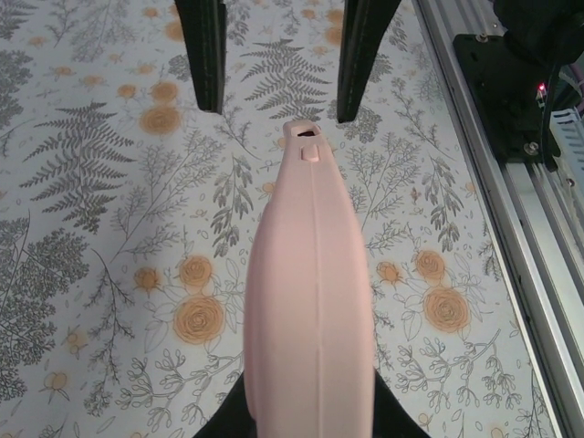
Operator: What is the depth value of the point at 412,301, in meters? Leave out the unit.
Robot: 0.331
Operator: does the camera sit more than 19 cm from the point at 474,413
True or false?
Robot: True
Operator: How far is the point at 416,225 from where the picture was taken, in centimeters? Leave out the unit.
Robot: 36.8
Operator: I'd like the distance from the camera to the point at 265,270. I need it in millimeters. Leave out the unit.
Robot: 65
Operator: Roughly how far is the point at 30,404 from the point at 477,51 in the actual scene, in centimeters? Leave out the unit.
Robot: 57.3
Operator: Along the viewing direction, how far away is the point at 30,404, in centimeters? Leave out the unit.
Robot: 27.7
